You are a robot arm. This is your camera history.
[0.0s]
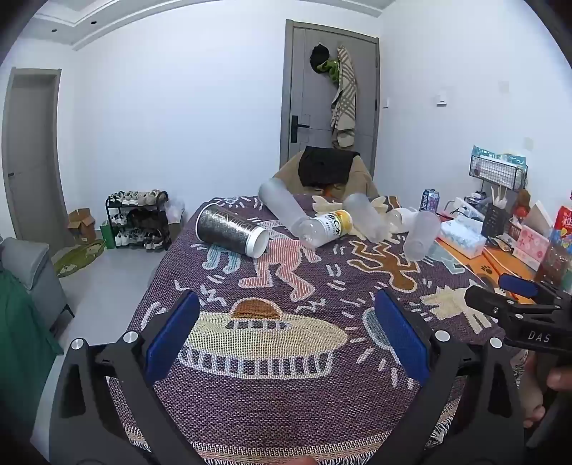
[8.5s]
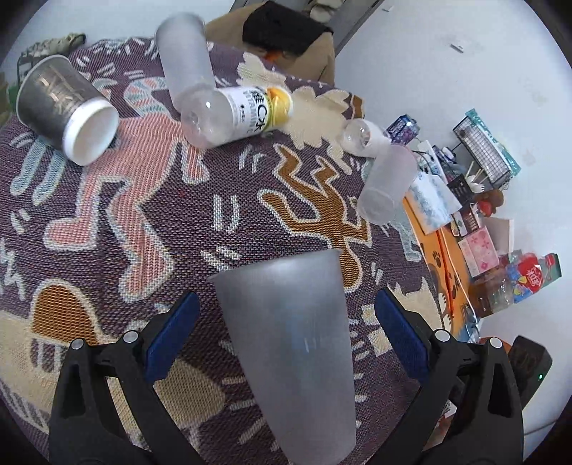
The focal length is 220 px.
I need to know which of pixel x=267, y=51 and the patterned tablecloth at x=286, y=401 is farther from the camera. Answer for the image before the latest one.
Pixel x=267, y=51
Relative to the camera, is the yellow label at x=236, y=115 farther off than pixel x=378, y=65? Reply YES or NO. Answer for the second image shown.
NO
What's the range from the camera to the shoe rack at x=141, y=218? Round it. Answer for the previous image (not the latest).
66 in
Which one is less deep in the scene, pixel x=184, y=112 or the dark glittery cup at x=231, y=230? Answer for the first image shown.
The dark glittery cup at x=231, y=230
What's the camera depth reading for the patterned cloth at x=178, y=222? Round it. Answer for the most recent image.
7 in
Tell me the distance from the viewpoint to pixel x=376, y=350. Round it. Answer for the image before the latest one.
9 in
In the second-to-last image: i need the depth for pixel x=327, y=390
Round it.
7 in
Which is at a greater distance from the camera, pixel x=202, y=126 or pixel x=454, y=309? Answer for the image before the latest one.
Pixel x=202, y=126
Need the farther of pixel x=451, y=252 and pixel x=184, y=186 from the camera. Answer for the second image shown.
Pixel x=451, y=252
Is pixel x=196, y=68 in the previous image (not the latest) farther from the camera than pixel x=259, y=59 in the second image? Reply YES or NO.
YES
